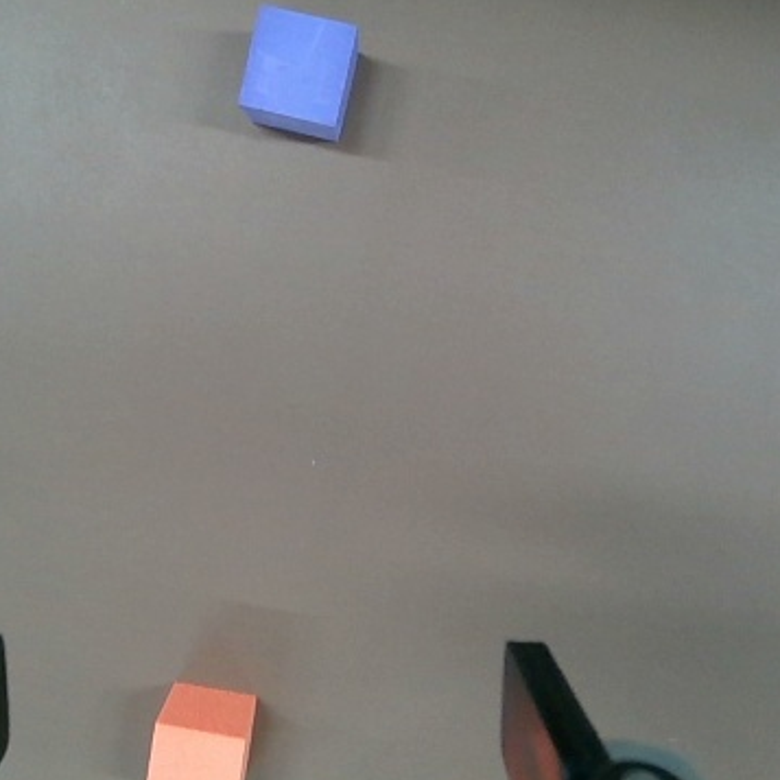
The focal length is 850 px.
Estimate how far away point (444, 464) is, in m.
0.577
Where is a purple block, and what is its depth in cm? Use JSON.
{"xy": [302, 68], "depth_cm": 49.5}
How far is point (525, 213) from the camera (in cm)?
55.8
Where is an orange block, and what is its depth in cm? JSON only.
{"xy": [202, 754], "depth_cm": 54.5}
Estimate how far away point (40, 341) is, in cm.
58.1
